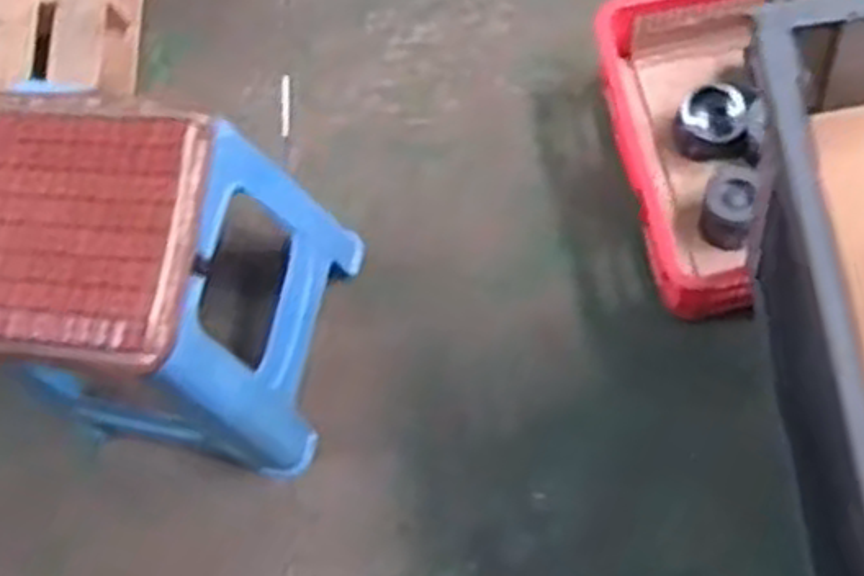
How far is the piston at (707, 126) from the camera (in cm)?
154.1
